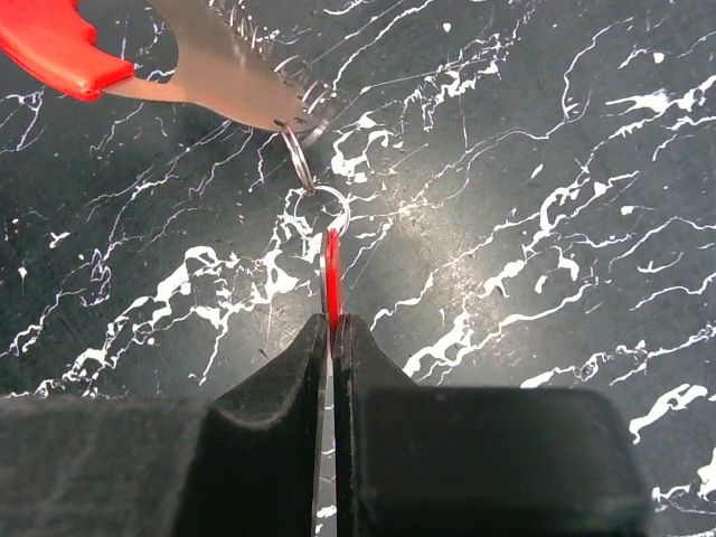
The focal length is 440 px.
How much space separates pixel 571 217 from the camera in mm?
267

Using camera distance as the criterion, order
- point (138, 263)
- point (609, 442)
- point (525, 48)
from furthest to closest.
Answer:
point (138, 263) → point (525, 48) → point (609, 442)

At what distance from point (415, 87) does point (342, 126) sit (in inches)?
1.97

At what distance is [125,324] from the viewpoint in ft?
0.949

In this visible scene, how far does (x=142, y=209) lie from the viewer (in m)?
0.282

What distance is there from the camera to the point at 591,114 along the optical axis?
26.2 centimetres

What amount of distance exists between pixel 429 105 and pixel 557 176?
8.9 centimetres

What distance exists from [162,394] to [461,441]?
1.012 feet

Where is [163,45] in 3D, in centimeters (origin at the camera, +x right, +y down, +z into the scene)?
(-12.2, -14.2, 27.2)

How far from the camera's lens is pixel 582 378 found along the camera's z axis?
27.5 cm

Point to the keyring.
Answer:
[224,67]

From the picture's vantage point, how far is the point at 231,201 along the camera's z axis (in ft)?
0.914

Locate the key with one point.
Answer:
(330, 260)

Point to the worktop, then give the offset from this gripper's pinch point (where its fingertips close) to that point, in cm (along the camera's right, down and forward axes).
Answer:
(537,224), offset (11.8, -4.6, 11.9)

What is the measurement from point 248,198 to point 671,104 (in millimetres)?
262

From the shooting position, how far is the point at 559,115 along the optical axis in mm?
263

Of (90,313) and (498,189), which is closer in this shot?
(498,189)

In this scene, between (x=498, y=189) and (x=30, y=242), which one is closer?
(x=498, y=189)

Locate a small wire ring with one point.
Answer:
[320, 206]

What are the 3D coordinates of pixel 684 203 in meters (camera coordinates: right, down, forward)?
(0.196, -0.042, 0.263)

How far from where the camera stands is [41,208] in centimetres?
28.6
